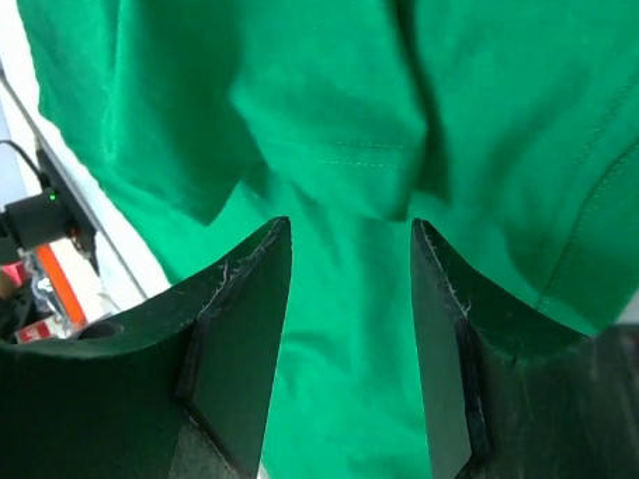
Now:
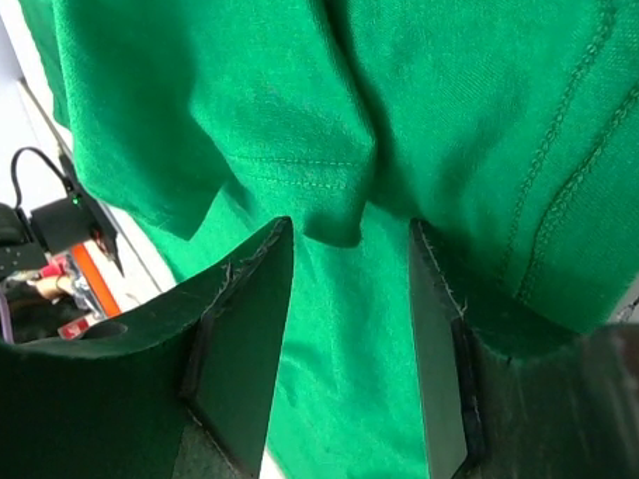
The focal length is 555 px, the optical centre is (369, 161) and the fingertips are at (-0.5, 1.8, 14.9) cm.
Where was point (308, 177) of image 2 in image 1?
[360, 158]
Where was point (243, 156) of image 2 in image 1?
[291, 139]
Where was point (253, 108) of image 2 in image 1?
[303, 95]
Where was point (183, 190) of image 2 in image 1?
[209, 175]
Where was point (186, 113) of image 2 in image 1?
[224, 99]
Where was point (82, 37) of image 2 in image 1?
[144, 19]
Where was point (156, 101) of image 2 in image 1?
[196, 87]
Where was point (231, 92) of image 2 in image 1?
[279, 79]
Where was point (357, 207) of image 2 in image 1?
[406, 185]
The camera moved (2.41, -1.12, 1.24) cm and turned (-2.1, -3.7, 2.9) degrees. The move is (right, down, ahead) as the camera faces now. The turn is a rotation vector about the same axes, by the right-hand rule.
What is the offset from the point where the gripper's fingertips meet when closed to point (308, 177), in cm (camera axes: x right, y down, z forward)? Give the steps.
Match in image 1: (360, 158)
Lens distortion: small
Without the rotation = (360, 158) rotated by (2.1, 3.7, -2.9) degrees = (395, 137)
Disparity in x = 395 - 308 = 87 px
Pixels from centre = 395 - 369 = 26 px
Depth = (focal length × move right - pixels from centre × move ahead) / disparity = (555 × 2.41 - 26 × 1.24) / 87 = (1337.55 - 32.24) / 87 = 1305.31 / 87 = 15.0 cm
Right of the camera = (x - centre x) × depth / focal length = (308 - 369) × 15.0 / 555 = -1.6 cm
Down from the camera = (y - centre y) × depth / focal length = (177 - 161) × 15.0 / 555 = 0.4 cm
Offset = (right, down, depth) - fingertips = (-1.6, 0.4, 15.0) - (-0.5, 1.8, 14.9) = (-1.1, -1.4, 0.1) cm
Between the fingers? maybe
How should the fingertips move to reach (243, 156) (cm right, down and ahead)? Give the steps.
Match in image 1: (291, 139)
Lens distortion: small
Without the rotation = (291, 139) rotated by (2.1, 3.7, -2.9) degrees = (326, 122)
Disparity in x = 326 - 243 = 83 px
Pixels from centre = 326 - 369 = -43 px
Depth = (focal length × move right - pixels from centre × move ahead) / disparity = (555 × 2.41 - (-43) × 1.24) / 83 = (1337.55 - (-53.32)) / 83 = 1390.87 / 83 = 16.8 cm
Right of the camera = (x - centre x) × depth / focal length = (243 - 369) × 16.8 / 555 = -3.8 cm
Down from the camera = (y - centre y) × depth / focal length = (156 - 161) × 16.8 / 555 = -0.2 cm
Offset = (right, down, depth) - fingertips = (-3.8, -0.2, 16.8) - (-0.5, 1.8, 14.9) = (-3.3, -2.0, 1.9) cm
Between the fingers? no
